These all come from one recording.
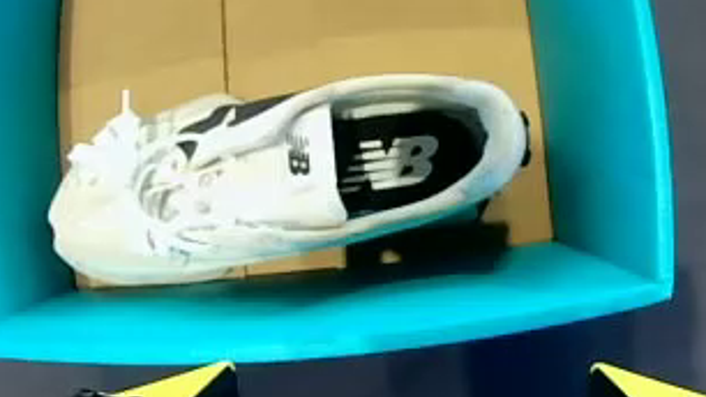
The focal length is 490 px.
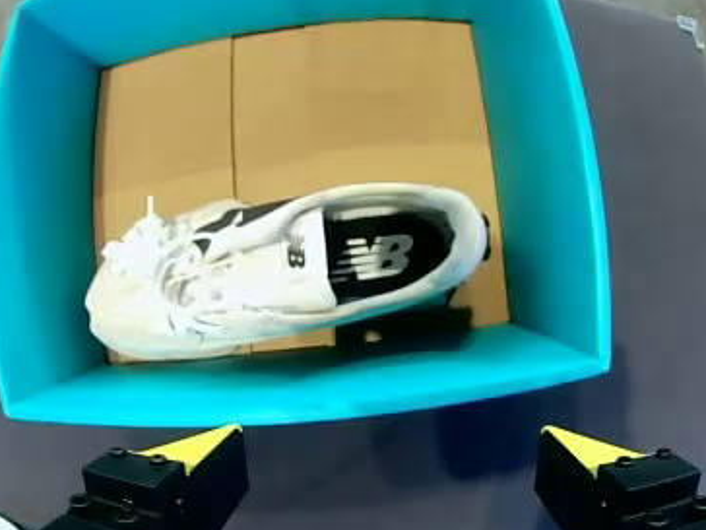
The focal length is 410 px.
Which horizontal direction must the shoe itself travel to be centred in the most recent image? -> right
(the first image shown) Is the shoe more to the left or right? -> left
